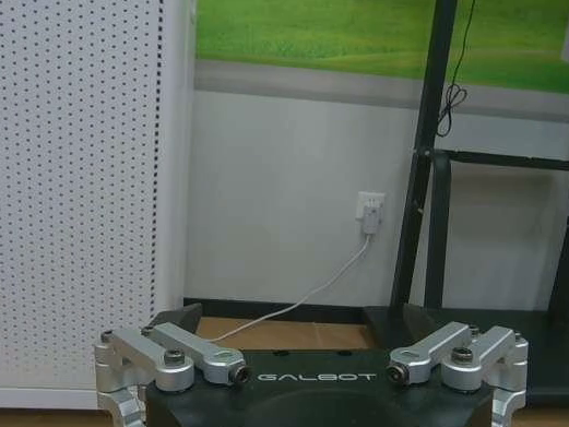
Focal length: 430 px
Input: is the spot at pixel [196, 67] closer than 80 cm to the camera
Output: Nope
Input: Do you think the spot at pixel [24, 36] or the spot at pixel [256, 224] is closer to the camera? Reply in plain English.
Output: Looking at the spot at pixel [24, 36] and the spot at pixel [256, 224], the camera sits closer to the spot at pixel [24, 36].
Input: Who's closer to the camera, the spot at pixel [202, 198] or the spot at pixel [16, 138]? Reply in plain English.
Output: Between the spot at pixel [202, 198] and the spot at pixel [16, 138], the one closer to the camera is the spot at pixel [16, 138].
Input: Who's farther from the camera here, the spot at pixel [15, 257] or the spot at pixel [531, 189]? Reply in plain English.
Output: Seen from the camera, of the spot at pixel [15, 257] and the spot at pixel [531, 189] the further one is the spot at pixel [531, 189].
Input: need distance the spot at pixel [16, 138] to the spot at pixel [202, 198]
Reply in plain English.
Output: Taking depth into account, the spot at pixel [16, 138] and the spot at pixel [202, 198] are 61.1 cm apart.
